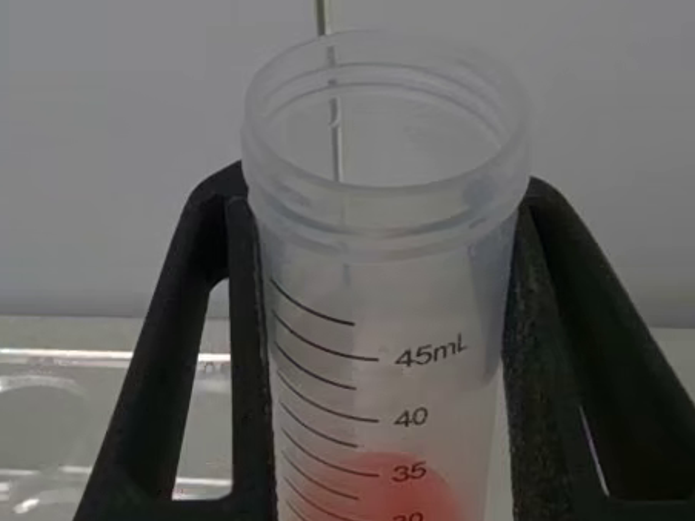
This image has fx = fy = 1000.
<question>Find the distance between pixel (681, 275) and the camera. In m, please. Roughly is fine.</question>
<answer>Close to 0.32 m.</answer>
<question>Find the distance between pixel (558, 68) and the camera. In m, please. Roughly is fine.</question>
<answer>Close to 0.28 m.</answer>
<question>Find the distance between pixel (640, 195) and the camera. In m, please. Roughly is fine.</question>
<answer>Close to 0.30 m.</answer>
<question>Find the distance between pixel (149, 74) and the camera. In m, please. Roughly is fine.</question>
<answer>Close to 0.29 m.</answer>
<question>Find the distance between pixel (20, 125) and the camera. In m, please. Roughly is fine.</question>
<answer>Close to 0.30 m.</answer>
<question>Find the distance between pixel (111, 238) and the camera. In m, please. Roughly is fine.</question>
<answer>Close to 0.32 m.</answer>
